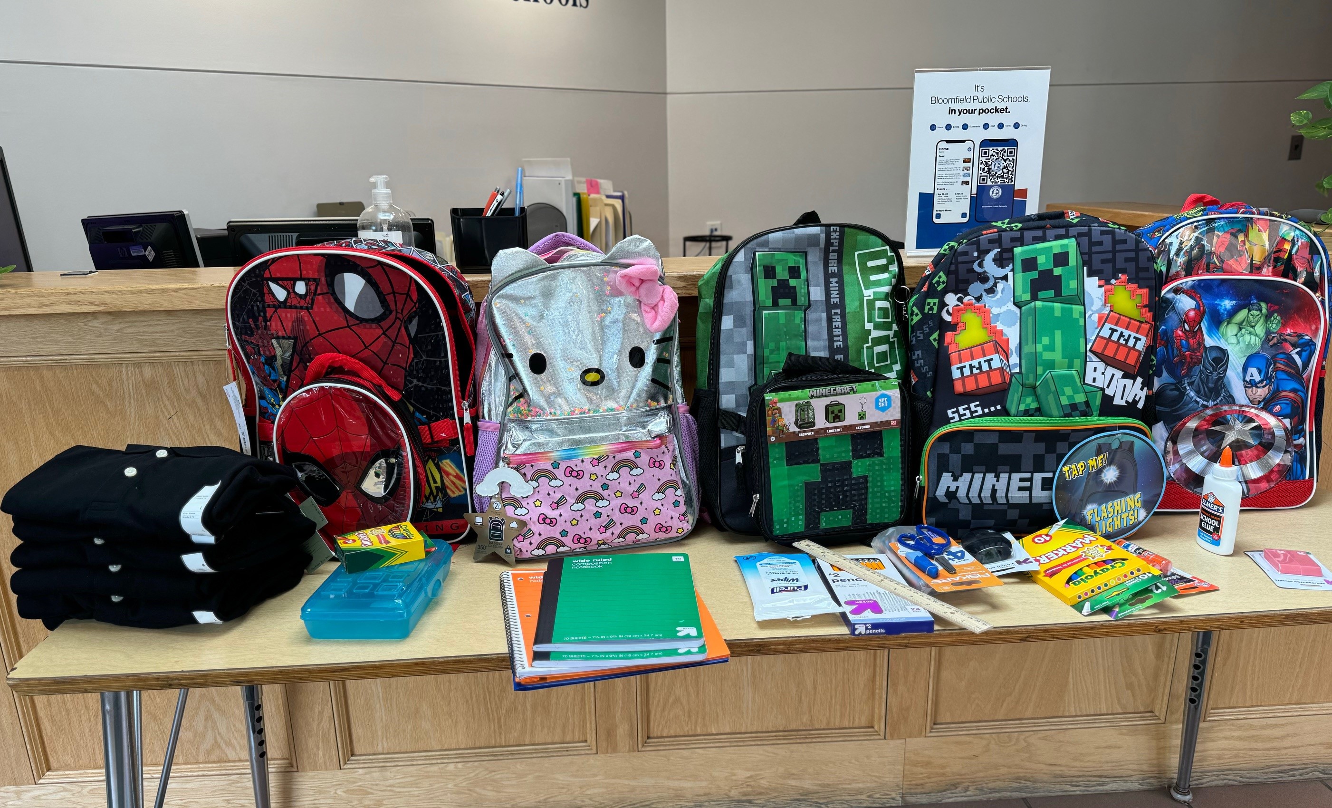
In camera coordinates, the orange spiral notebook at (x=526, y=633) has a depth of 93.6 centimeters.
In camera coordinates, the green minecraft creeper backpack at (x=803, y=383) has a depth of 108.4 centimeters.
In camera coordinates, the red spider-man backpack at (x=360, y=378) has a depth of 106.4 centimeters.
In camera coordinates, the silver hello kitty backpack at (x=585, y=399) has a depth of 111.8 centimeters.
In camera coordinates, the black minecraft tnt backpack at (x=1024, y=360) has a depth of 110.6 centimeters.
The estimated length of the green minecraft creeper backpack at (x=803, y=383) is 42.0 centimeters.
